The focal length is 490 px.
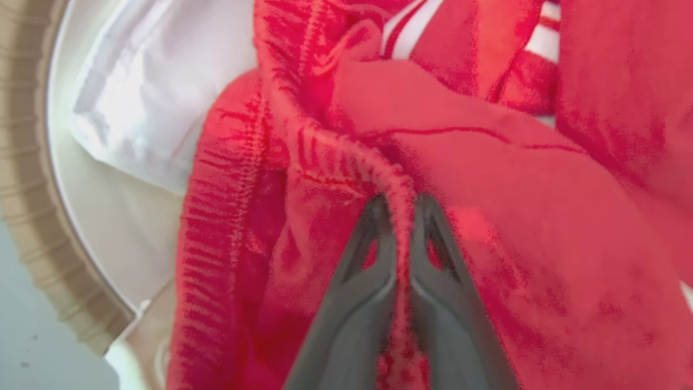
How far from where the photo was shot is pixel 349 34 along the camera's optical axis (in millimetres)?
136

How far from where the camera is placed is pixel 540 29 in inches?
5.38

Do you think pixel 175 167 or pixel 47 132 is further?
pixel 175 167

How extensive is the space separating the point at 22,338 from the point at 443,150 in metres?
0.319

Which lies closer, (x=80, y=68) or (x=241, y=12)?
(x=80, y=68)

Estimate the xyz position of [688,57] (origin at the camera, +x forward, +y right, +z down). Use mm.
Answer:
(102, 78, -31)

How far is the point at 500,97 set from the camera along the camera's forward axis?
0.143 meters

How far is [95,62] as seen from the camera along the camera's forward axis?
0.117m

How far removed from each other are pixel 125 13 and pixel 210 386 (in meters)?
0.090

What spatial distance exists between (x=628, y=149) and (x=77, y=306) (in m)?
0.140

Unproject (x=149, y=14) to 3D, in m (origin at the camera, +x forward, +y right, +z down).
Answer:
(0.122, -0.049, -0.045)

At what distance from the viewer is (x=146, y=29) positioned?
0.402 feet

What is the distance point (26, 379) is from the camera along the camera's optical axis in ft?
1.062

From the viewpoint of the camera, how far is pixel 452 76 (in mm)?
144

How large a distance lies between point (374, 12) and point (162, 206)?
0.084 metres

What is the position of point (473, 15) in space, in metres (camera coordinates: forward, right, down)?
(0.138, 0.037, -0.053)

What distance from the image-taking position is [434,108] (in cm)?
12.3

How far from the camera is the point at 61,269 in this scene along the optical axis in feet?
0.382

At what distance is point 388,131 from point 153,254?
0.071m

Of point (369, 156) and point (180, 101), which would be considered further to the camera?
point (180, 101)

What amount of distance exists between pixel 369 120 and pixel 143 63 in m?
0.059
